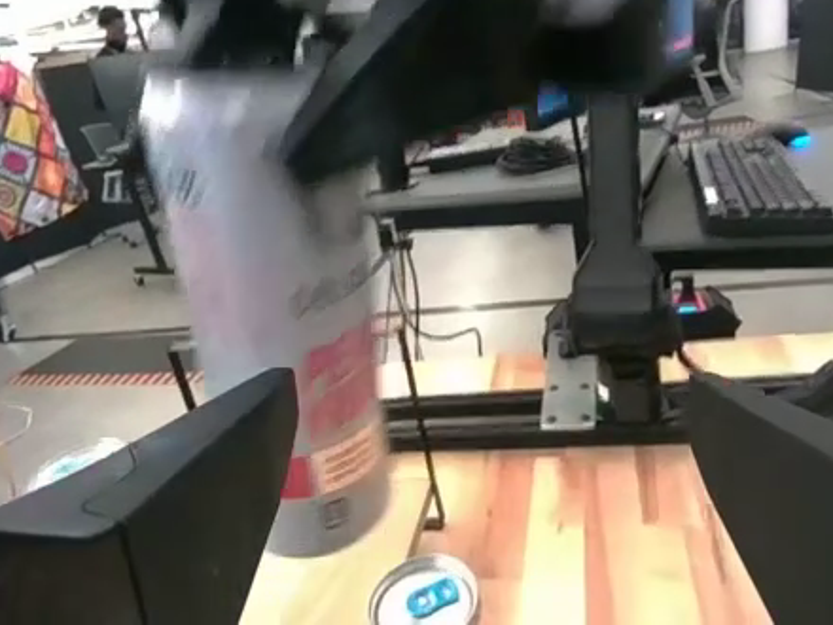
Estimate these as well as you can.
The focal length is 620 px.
How far are you from the held can at 269,321? Measure from the fingertips. Use cm. Answer in JSON.

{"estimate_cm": 7.9}

